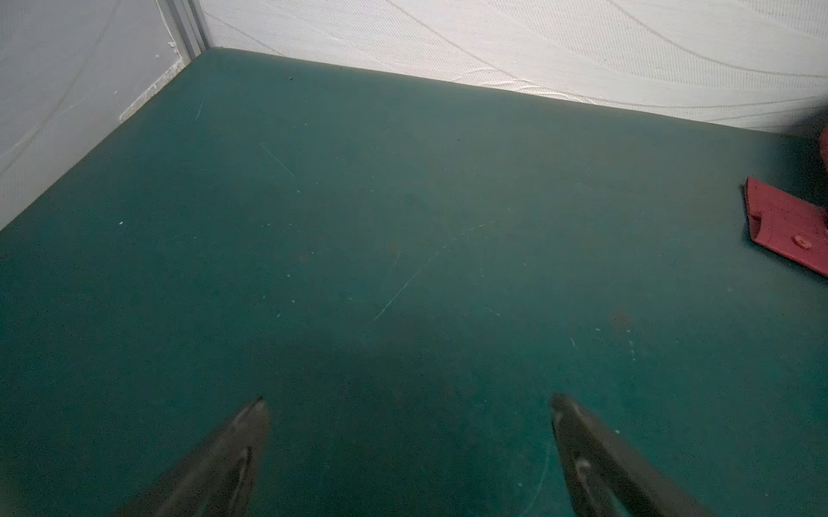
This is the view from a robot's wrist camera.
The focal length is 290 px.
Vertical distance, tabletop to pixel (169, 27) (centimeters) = 2.7
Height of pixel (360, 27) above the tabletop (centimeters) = 4.3
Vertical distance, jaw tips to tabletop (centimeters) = 6.2
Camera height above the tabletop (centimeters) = 16.7
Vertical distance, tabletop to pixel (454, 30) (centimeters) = 5.4
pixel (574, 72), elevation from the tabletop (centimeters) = 3.3
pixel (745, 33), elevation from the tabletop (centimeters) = 8.9
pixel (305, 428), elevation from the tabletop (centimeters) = 0.0
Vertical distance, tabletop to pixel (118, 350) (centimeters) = 0.0
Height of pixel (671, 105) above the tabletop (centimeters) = 1.5
